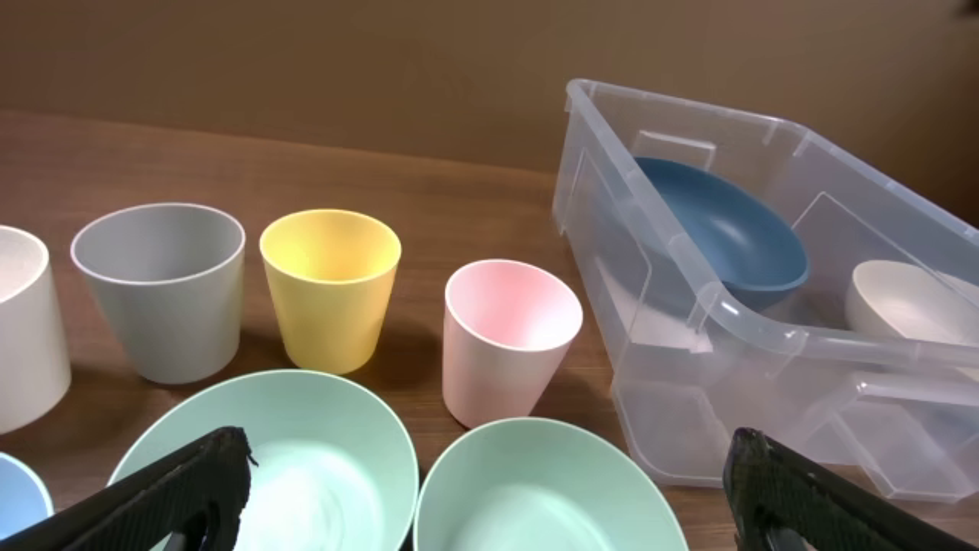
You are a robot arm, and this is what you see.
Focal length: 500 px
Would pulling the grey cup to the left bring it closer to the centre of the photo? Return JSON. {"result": "no"}
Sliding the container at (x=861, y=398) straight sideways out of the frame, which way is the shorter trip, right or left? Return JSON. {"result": "right"}
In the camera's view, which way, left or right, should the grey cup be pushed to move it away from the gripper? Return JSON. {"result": "left"}
